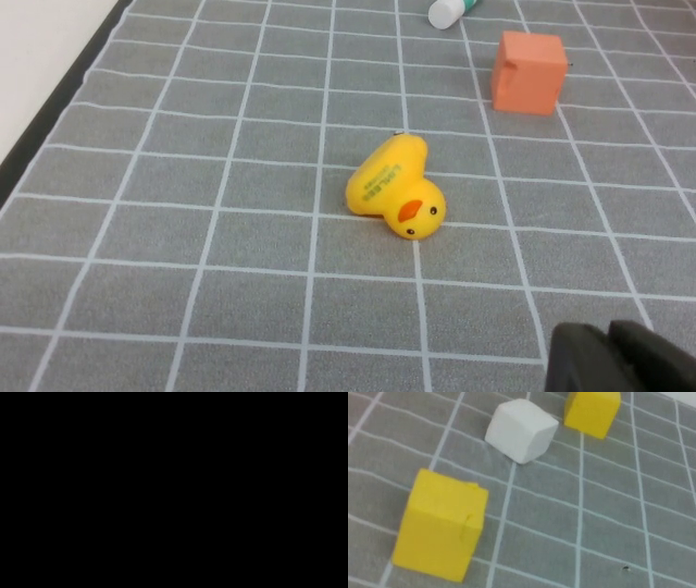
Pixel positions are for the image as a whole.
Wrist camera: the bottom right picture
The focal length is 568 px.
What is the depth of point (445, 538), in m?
0.258
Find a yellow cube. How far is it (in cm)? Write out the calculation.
Pixel: (441, 526)
Edge pixels: (428, 573), (455, 479)
Span in pixels = √((455 - 428)² + (573 - 479)²) = 98 px
Physical span ≈ 4.7 cm
Depth = focal length × physical span / span in pixels = 568 × 4.7 / 98 = 27.2 cm
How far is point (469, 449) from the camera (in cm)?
36.5
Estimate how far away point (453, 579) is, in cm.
27.3
